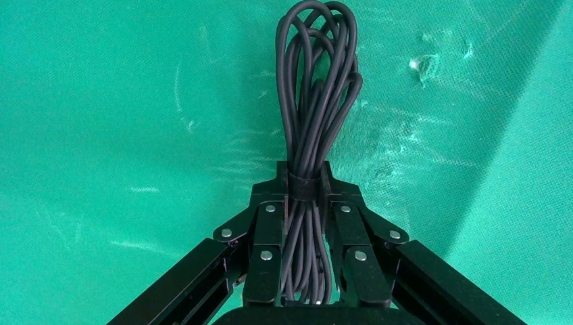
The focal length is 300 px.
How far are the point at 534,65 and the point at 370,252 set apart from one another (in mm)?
141

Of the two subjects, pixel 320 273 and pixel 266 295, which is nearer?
pixel 266 295

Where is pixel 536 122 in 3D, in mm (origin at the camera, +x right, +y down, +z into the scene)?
(135, -23, 158)

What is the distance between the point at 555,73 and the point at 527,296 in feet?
0.441

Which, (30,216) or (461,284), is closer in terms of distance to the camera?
(461,284)

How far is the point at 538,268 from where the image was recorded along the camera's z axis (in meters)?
0.178

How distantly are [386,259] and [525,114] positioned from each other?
0.123m

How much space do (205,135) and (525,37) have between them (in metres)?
0.180

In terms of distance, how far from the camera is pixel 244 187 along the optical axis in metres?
0.186

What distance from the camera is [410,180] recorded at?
174mm

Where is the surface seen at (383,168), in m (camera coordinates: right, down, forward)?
(0.057, 0.002, 0.174)

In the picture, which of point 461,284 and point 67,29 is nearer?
point 461,284

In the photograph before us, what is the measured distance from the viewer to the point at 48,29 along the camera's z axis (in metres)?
0.174

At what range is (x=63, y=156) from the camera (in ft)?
0.637

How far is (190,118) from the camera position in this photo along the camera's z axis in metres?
0.178

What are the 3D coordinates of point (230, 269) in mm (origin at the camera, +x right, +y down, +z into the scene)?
(-20, 37, 105)

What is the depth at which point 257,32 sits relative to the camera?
6.38 inches

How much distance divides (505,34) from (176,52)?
0.582 ft

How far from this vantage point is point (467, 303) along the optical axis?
0.079 meters

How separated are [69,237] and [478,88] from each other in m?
0.281

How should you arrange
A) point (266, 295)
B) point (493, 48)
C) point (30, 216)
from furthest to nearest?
point (30, 216) > point (493, 48) > point (266, 295)

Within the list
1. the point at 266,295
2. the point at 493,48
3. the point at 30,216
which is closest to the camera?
the point at 266,295

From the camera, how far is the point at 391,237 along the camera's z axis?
0.107 m
